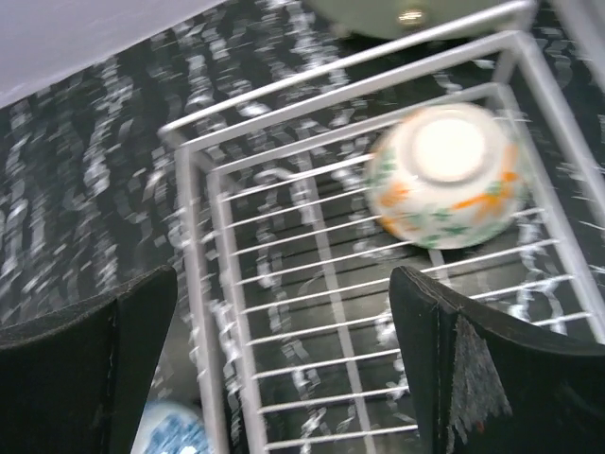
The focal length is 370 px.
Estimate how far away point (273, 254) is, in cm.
37.1
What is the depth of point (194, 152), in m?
0.30
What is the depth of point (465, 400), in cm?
8.7
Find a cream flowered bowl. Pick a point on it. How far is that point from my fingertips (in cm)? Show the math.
Where the fingertips would meet: pixel (282, 272), depth ≈ 14.9 cm
Cream flowered bowl: pixel (446, 189), depth ≈ 24.5 cm
Forward = object depth − fingertip depth = 24.5 − 14.9 = 9.6 cm
Right of the fingertips ≈ 10.3 cm
Down from the fingertips ≈ -4.4 cm
Distance = √(forward² + right² + down²) = √(9.6² + 10.3² + (-4.4)²) = 14.8 cm
